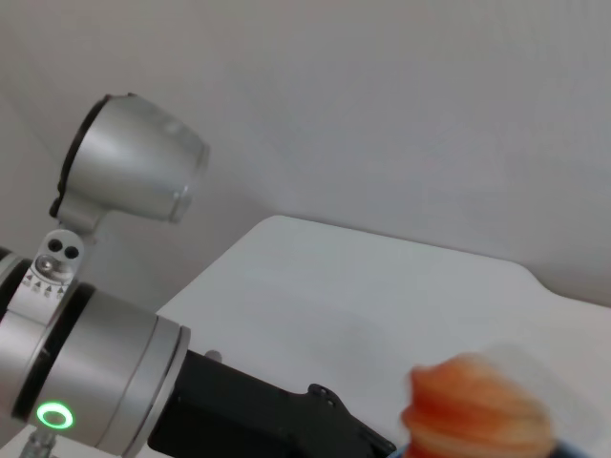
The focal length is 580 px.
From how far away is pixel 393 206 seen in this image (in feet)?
1.79

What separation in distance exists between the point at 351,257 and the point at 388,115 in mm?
182

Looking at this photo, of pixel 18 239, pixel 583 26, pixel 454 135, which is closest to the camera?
pixel 583 26

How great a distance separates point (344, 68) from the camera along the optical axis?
45.7 cm

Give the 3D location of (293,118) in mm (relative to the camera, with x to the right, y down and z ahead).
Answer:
(-18, -107, 552)

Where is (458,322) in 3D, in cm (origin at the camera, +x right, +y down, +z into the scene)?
(11.6, 7.2, 45.8)

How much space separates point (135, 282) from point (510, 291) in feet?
2.94

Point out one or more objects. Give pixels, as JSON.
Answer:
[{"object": "bread", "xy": [474, 405]}]

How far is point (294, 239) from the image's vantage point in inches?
27.02

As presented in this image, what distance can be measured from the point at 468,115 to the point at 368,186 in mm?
159

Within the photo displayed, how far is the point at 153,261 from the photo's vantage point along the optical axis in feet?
3.98

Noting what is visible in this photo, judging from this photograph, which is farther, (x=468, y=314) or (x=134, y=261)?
(x=134, y=261)

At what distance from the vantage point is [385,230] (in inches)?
23.19

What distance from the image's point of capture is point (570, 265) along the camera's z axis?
1.448 feet

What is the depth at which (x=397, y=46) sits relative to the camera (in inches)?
16.03

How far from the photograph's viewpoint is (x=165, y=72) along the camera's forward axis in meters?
0.64

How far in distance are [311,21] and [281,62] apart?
65mm

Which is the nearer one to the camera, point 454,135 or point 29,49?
point 454,135
